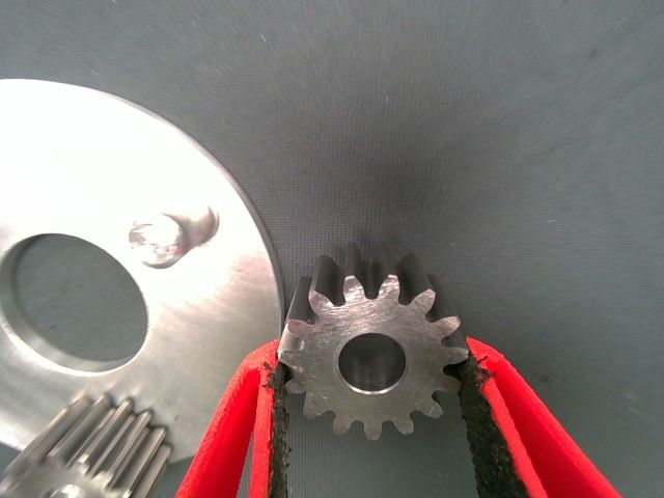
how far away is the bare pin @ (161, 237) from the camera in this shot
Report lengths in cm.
9.5 centimetres.
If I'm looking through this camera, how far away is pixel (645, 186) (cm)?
12.0 centimetres.
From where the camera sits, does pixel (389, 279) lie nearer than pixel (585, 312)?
Yes.
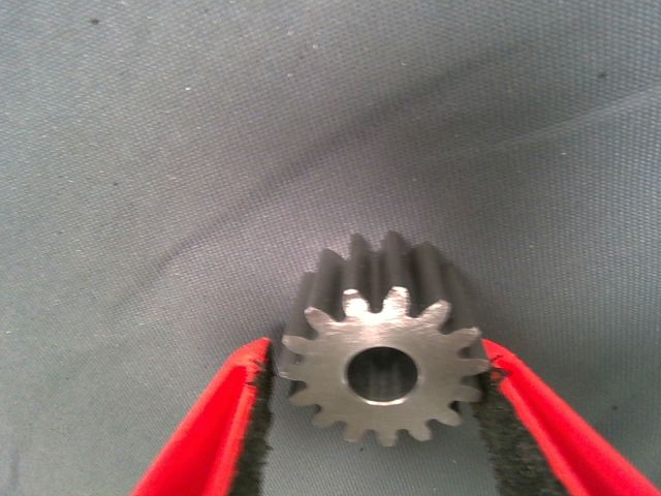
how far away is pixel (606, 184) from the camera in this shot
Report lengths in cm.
8.4 centimetres.
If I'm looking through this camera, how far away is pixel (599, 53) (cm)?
7.3 centimetres.
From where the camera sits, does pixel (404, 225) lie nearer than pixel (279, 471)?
Yes.
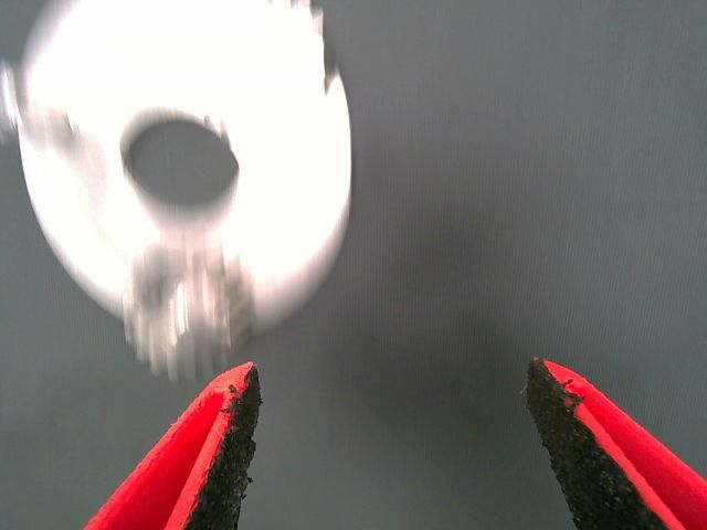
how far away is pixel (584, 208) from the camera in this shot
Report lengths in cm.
16.3 centimetres.
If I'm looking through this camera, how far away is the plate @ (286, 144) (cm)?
16.5 centimetres.
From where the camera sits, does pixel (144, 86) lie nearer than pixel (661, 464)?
No.
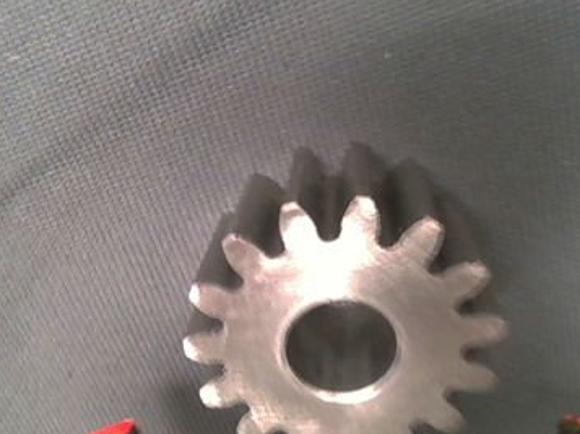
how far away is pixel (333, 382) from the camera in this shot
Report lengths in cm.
8.5 centimetres.
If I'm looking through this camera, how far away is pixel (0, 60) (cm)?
9.4 centimetres.
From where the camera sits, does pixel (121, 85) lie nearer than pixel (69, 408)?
Yes.
